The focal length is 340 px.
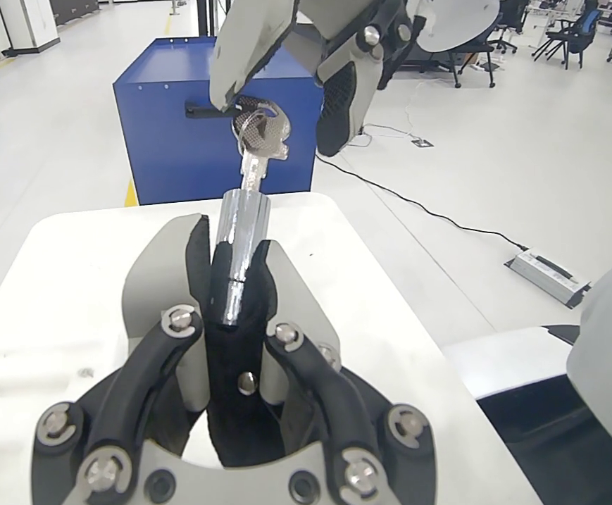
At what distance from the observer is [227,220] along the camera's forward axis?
0.400ft

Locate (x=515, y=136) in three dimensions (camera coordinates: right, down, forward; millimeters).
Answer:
(1669, -932, 2982)

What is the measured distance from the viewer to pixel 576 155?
279.8 centimetres

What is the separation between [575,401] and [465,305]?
71.4 centimetres

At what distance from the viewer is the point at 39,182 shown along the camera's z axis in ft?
5.665

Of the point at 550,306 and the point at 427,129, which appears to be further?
the point at 427,129

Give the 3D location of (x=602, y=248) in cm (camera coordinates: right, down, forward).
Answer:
(145.8, -1.8, 187.5)

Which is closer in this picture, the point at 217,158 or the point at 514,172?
the point at 217,158

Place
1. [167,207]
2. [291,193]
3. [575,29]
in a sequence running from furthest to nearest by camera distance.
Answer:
[575,29] > [291,193] > [167,207]

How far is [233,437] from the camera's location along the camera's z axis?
10.4 cm

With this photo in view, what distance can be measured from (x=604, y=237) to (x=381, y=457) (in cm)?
243.1

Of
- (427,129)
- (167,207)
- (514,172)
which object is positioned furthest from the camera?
(427,129)

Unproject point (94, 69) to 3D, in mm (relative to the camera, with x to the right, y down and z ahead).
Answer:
(-2560, -2269, 3641)

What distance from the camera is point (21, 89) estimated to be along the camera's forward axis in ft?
9.811

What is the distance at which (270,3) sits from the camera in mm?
113

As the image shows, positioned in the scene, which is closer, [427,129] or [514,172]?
[514,172]

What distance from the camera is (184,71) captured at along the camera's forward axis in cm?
67.1

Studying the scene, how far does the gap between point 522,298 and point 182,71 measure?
152.3 centimetres

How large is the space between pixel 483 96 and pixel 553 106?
2.180 ft

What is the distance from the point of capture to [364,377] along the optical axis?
1.349ft

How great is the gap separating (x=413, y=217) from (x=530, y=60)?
17.030 ft

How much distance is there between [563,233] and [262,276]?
2259 mm

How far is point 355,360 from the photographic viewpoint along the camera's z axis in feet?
1.408
